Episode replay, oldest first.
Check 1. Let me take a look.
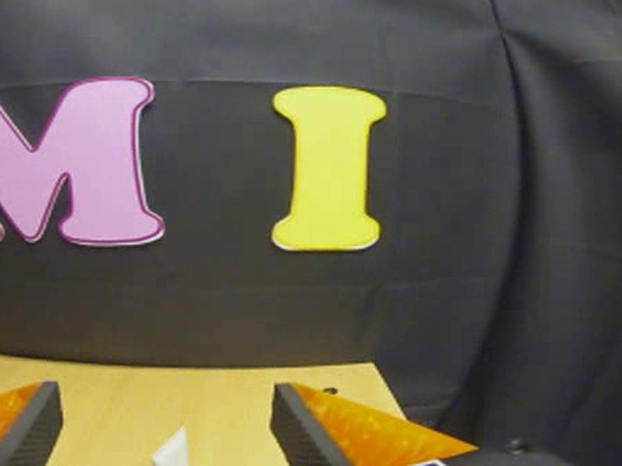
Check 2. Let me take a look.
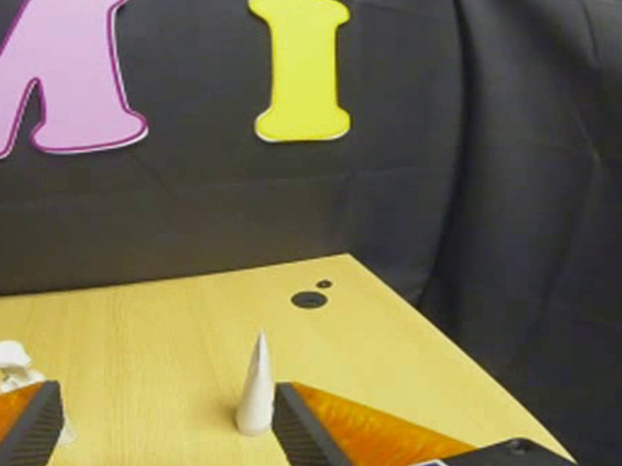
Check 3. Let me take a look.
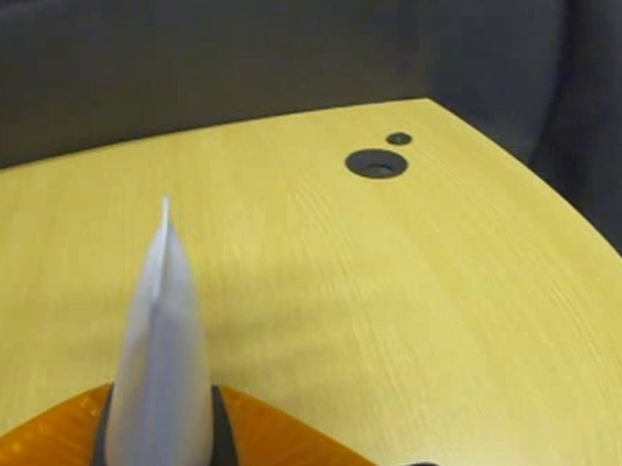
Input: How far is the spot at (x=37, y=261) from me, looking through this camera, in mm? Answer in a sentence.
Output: The distance between the lens and the spot at (x=37, y=261) is 256 mm.
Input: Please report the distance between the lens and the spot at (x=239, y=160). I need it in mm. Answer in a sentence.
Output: Relative to the camera, the spot at (x=239, y=160) sits at a depth of 364 mm.
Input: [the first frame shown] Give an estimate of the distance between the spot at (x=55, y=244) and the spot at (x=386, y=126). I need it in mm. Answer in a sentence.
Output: The spot at (x=55, y=244) and the spot at (x=386, y=126) are 555 mm apart.
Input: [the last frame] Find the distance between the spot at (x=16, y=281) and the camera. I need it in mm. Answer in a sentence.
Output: The spot at (x=16, y=281) lies at roughly 241 mm from the camera.
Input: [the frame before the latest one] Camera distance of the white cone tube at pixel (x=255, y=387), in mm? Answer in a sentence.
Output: From the lens, the white cone tube at pixel (x=255, y=387) is about 369 mm away.
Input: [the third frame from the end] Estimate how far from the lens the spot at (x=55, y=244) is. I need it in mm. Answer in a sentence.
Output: The estimated depth of the spot at (x=55, y=244) from the camera is 533 mm.
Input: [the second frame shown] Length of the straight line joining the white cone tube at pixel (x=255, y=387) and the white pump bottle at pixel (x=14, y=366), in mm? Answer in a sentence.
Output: Taking depth into account, the white cone tube at pixel (x=255, y=387) and the white pump bottle at pixel (x=14, y=366) are 223 mm apart.
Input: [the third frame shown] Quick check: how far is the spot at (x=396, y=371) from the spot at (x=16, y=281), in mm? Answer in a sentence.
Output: The direct distance between the spot at (x=396, y=371) and the spot at (x=16, y=281) works out to 265 mm.
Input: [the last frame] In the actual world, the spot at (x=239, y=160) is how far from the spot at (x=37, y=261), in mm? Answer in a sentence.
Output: A straight line from the spot at (x=239, y=160) to the spot at (x=37, y=261) would be 199 mm long.
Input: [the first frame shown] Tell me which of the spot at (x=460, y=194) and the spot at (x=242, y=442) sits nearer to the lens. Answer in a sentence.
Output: Comparing how far the spot at (x=460, y=194) and the spot at (x=242, y=442) are from the camera, the nearer is the spot at (x=242, y=442).
